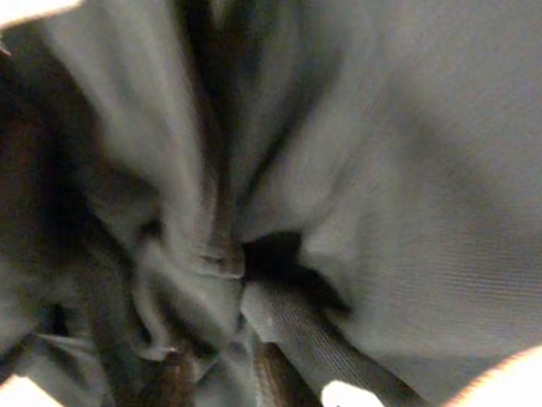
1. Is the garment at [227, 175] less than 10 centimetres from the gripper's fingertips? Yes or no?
yes
